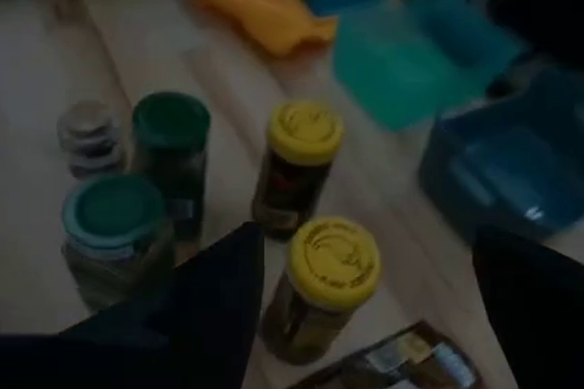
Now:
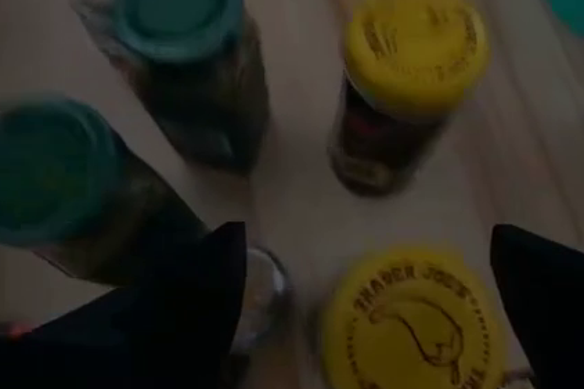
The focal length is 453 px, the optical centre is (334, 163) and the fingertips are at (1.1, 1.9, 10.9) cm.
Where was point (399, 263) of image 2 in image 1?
[321, 223]
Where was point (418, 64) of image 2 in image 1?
[311, 137]
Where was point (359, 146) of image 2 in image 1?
[280, 197]
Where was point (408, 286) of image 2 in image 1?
[327, 232]
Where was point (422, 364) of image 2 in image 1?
[342, 265]
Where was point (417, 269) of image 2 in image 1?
[329, 225]
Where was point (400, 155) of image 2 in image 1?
[306, 196]
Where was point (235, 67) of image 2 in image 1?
[200, 158]
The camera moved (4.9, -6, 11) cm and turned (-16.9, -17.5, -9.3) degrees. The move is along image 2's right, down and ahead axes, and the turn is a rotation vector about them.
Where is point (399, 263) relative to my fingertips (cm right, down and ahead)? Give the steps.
In image 1: (321, 223)
Lens distortion: small
With the camera's turn undone = (321, 223) rotated by (16.9, 17.5, 9.3) degrees = (465, 96)
Shift in y = 96 − 263 = -167 px
Pixels from centre = 96 − 163 = -67 px
Depth = (focal length × move down − pixels from centre × move ahead) ÷ shift = (453 × (-6) − (-67) × 11) ÷ (-167) = (-2718 − (-737)) ÷ (-167) = -1981 ÷ (-167) = 11.9 cm
Right of the camera = (x − centre x) × depth ÷ focal length = (399 − 334) × 11.9 ÷ 453 = 1.7 cm
Down from the camera = (y − centre y) × depth ÷ focal length = (263 − 163) × 11.9 ÷ 453 = 2.6 cm
From the fingertips = (right, down, depth) − fingertips = (1.7, 2.6, 11.9) − (1.1, 1.9, 10.9) = (0.6, 0.7, 1.0) cm
Between the fingers? maybe
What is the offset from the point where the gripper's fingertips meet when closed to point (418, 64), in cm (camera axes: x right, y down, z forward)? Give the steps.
In image 1: (311, 137)
Lens distortion: small
With the camera's turn undone = (311, 137) rotated by (16.9, 17.5, 9.3) degrees = (472, 1)
Shift in y = 1 − 64 = -63 px
Pixels from centre = 1 − 163 = -162 px
Depth = (focal length × move down − pixels from centre × move ahead) ÷ shift = (453 × (-6) − (-162) × 11) ÷ (-63) = (-2718 − (-1782)) ÷ (-63) = -936 ÷ (-63) = 14.9 cm
Right of the camera = (x − centre x) × depth ÷ focal length = (418 − 334) × 14.9 ÷ 453 = 2.8 cm
Down from the camera = (y − centre y) × depth ÷ focal length = (64 − 163) × 14.9 ÷ 453 = -3.3 cm
From the fingertips = (right, down, depth) − fingertips = (2.8, -3.3, 14.9) − (1.1, 1.9, 10.9) = (1.7, -5.2, 4.0) cm
Between the fingers? no
